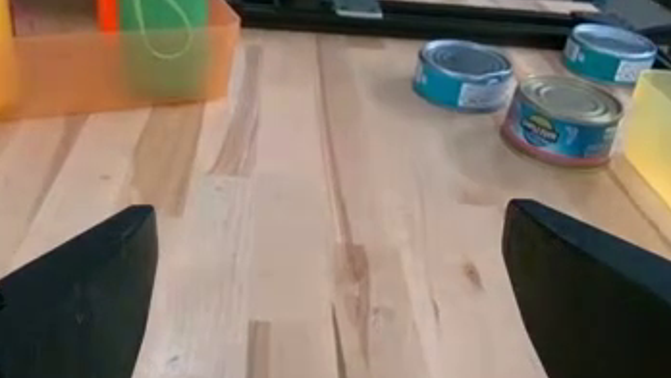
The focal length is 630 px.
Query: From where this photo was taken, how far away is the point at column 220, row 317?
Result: around 325 mm
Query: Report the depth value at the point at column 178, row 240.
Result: around 369 mm
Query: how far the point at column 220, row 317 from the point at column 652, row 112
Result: around 346 mm
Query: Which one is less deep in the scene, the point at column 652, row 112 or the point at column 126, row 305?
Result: the point at column 126, row 305
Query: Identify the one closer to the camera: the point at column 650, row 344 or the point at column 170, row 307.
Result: the point at column 650, row 344
